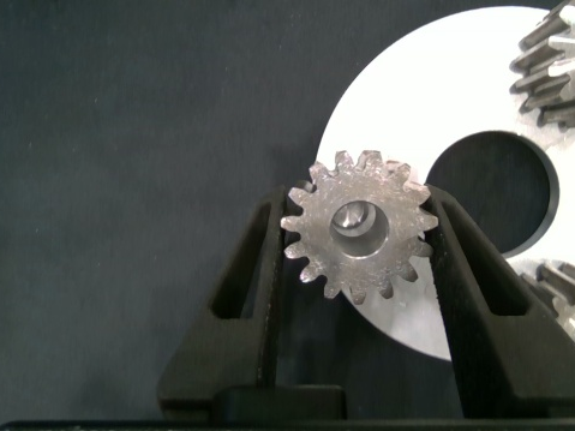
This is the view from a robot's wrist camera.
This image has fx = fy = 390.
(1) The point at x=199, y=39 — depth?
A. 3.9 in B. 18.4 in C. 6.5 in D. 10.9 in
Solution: C
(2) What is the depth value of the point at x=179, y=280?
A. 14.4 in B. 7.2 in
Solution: B
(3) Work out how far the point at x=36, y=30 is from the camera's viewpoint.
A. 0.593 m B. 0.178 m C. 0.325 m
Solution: B
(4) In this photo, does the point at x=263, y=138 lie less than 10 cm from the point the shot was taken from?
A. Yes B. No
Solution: B
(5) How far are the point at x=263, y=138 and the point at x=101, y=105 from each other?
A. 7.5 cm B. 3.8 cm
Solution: A
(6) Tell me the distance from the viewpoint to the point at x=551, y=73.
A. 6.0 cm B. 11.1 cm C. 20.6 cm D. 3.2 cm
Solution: B
